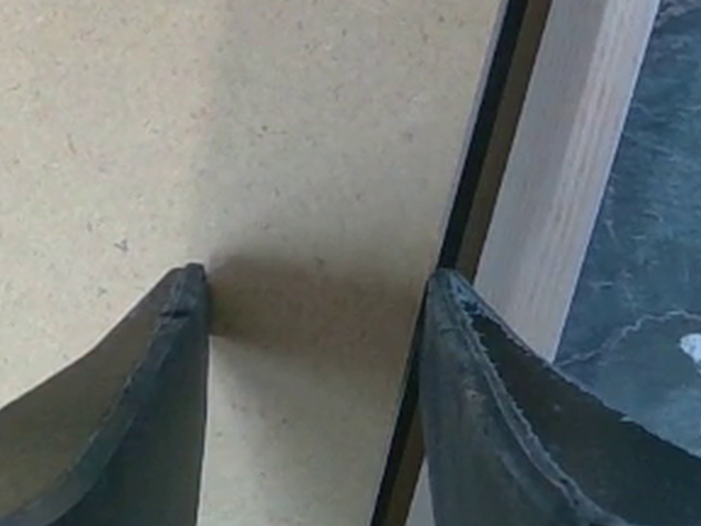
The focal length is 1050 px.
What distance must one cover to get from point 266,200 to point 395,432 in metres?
0.044

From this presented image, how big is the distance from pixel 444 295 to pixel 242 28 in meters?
0.066

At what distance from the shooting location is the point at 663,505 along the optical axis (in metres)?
0.072

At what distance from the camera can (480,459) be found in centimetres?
8.7

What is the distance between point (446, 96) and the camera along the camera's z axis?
0.163m

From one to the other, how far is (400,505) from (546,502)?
11.2cm

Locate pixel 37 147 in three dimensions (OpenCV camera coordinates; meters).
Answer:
(-0.055, -0.020, 0.183)

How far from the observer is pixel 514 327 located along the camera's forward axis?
0.171m

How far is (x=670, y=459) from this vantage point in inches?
3.25

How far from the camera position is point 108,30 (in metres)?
0.177

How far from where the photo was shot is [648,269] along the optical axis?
0.179 metres

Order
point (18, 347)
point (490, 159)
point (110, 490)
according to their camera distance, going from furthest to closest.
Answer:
point (18, 347) > point (490, 159) > point (110, 490)

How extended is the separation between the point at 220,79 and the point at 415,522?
0.266 ft

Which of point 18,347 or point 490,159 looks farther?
point 18,347

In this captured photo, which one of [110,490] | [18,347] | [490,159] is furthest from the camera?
[18,347]

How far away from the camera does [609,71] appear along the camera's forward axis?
16.4 centimetres

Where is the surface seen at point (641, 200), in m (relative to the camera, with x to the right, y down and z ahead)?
(0.049, -0.011, 0.177)

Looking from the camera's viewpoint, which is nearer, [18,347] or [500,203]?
[500,203]

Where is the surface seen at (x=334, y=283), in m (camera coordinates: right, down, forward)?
(-0.003, 0.003, 0.173)

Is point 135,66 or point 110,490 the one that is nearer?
point 110,490

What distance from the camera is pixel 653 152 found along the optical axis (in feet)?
0.576

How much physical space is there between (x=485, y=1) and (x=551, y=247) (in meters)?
0.041
